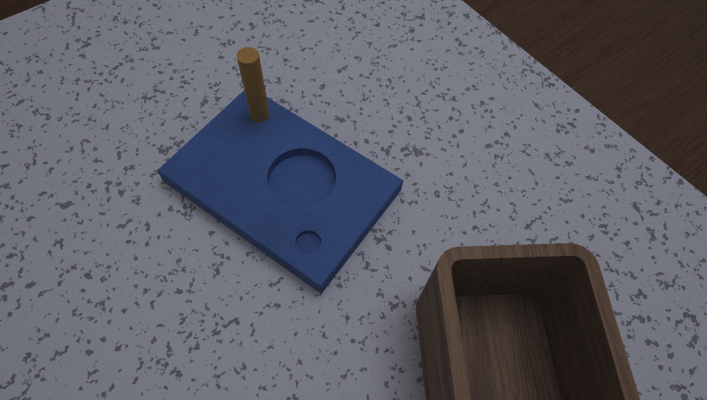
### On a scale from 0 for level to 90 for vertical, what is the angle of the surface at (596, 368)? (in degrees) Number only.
90

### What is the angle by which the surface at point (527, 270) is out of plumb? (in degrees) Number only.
0

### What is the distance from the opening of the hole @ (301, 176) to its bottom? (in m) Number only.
0.007

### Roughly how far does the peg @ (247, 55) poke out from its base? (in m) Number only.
0.048

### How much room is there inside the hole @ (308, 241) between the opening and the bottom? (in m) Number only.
0.004

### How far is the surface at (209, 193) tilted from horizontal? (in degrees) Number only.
0

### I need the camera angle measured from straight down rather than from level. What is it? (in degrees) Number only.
28

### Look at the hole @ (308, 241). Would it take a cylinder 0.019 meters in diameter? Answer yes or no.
no

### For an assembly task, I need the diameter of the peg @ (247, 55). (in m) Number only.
0.011

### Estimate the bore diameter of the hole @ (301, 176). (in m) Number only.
0.038

